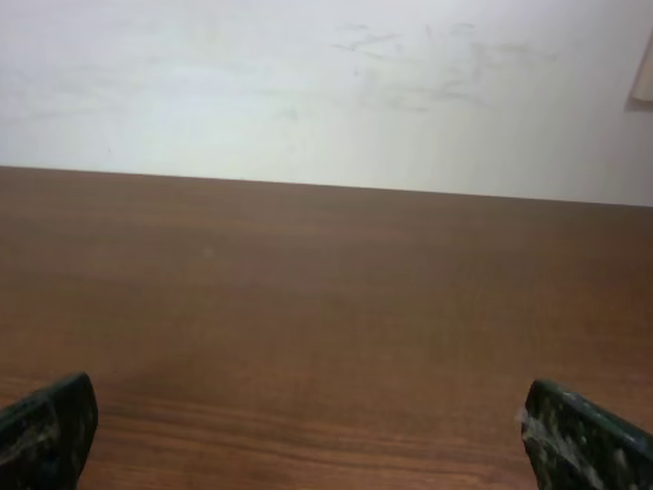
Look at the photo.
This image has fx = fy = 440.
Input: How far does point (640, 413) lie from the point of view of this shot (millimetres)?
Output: Its depth is about 310 mm.
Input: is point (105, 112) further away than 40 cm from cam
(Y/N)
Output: Y
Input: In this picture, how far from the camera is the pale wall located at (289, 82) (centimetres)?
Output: Estimated at 56.0 cm.
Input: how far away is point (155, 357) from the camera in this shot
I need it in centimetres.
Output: It's about 33.1 cm away.
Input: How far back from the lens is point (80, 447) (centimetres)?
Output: Approximately 8.7 cm.
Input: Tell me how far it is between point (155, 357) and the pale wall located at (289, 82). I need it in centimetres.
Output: Just about 38.0 cm.
